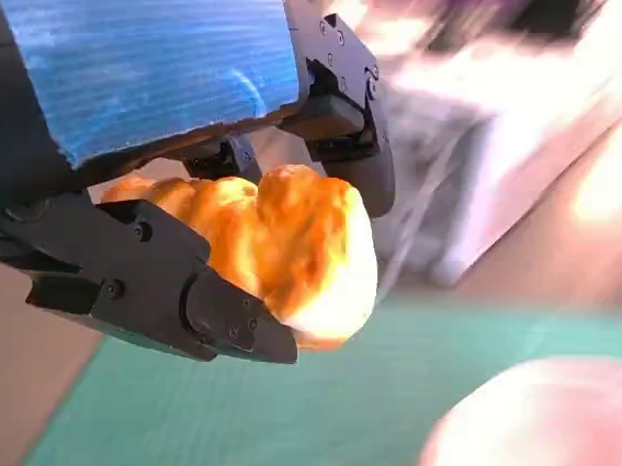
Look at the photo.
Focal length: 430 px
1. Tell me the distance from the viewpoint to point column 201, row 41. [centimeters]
It's about 6.2 cm away.
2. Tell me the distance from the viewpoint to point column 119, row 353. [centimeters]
It's about 35.6 cm away.
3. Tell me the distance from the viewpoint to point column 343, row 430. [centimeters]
It's about 31.2 cm away.
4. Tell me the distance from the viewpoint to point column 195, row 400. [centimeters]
It's about 32.3 cm away.
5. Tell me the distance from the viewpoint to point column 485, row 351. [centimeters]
It's about 39.1 cm away.
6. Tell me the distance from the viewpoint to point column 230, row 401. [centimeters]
It's about 32.6 cm away.
